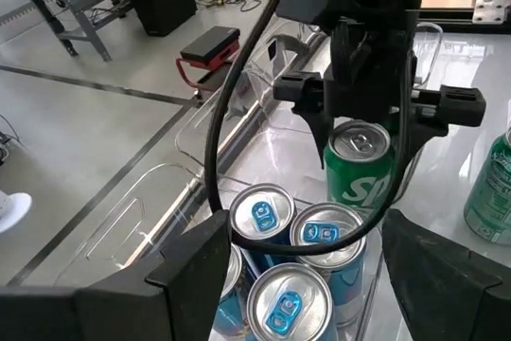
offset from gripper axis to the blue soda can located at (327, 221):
Right 0.023 m and down 0.050 m
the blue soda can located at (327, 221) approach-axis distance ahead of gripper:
0.094 m
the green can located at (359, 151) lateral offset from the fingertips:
Right 0.058 m
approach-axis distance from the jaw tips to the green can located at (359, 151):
0.163 m
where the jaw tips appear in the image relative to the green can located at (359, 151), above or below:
Below
